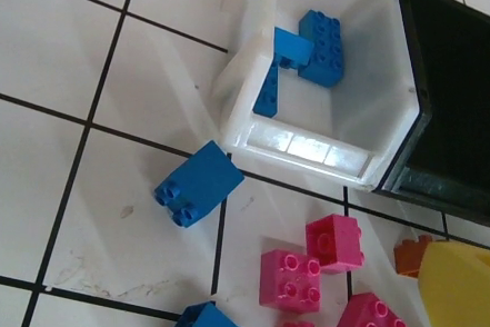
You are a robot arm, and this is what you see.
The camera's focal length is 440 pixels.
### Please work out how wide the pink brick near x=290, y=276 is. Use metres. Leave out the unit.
0.036

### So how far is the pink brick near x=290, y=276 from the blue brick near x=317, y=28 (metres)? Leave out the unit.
0.208

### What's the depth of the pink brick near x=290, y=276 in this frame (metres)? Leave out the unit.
0.265

